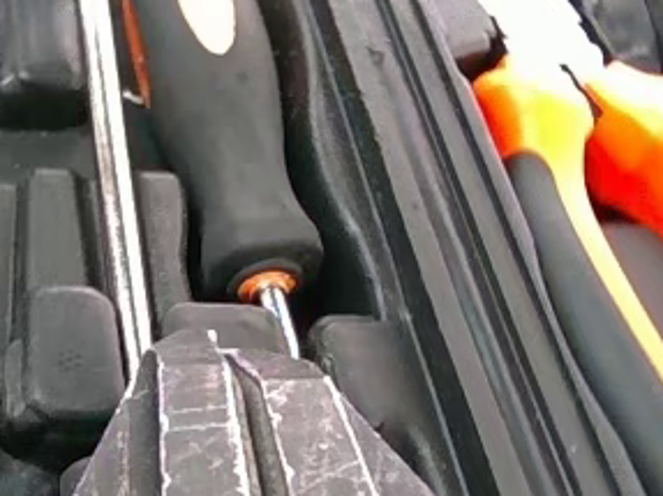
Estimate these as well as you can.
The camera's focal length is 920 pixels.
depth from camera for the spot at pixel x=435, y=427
5.0 in.
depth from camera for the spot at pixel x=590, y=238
6.0 in.
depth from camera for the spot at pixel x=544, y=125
6.5 in.
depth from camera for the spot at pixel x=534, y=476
4.8 in.
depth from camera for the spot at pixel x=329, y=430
3.0 in.
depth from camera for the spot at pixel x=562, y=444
5.0 in.
